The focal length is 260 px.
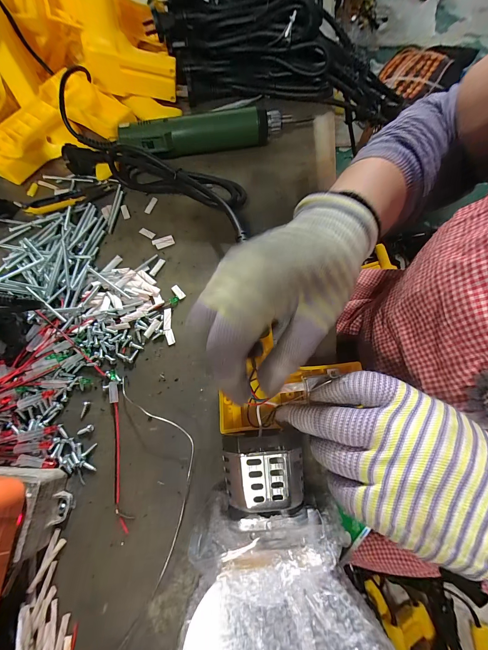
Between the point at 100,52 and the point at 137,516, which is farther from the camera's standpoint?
the point at 100,52

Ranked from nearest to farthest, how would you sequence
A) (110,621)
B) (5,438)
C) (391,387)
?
(391,387)
(110,621)
(5,438)

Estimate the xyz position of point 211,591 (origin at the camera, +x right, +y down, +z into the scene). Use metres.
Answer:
(-0.020, 0.166, 0.161)

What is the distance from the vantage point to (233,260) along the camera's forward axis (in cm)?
14.5

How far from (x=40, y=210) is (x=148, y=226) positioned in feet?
0.409

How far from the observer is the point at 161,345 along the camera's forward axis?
25.4cm

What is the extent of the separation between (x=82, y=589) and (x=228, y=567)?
0.119 m

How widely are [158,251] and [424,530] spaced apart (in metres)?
0.310

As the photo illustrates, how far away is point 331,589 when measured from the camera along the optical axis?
0.160 meters

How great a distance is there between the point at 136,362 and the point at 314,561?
0.670 ft

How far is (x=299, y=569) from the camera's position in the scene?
0.158 meters

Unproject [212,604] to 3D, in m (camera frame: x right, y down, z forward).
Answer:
(-0.020, 0.172, 0.159)

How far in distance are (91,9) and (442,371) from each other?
1.645 ft

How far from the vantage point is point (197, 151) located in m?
0.338

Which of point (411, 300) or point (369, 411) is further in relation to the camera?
point (411, 300)

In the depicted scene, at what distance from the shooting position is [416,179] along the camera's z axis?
0.726ft

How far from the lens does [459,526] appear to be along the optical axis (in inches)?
4.90

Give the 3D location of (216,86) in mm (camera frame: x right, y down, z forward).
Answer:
(-40, -344, 371)

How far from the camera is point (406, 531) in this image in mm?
133

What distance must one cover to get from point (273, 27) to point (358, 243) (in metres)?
0.387

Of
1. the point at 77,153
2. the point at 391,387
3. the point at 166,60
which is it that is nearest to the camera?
the point at 391,387

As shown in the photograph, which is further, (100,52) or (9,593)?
(100,52)

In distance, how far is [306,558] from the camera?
0.529ft
